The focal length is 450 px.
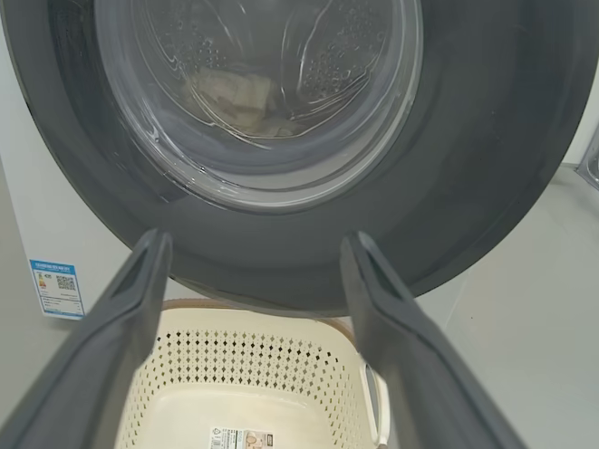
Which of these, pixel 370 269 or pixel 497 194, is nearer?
pixel 370 269

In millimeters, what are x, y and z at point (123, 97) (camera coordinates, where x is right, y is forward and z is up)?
(-184, 439, 133)

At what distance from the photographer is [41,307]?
70.9cm

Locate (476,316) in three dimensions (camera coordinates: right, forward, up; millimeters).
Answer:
(304, 821, -158)

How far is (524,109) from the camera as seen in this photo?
27.2 centimetres

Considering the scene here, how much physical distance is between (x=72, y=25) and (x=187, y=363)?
1.447 ft

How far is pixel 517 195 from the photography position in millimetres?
294

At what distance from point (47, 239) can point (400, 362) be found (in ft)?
1.968

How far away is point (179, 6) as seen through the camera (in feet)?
1.386

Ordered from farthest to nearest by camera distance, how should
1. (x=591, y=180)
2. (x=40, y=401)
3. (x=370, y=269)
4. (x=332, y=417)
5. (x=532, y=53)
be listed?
1. (x=591, y=180)
2. (x=332, y=417)
3. (x=532, y=53)
4. (x=370, y=269)
5. (x=40, y=401)

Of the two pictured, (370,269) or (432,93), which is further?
(432,93)

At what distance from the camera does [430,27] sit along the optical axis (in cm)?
28.1

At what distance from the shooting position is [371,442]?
0.456 metres

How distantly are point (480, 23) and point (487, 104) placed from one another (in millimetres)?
50

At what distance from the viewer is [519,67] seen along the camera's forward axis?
0.863 feet

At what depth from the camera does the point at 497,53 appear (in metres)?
0.267

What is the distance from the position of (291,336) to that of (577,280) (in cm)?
66.8
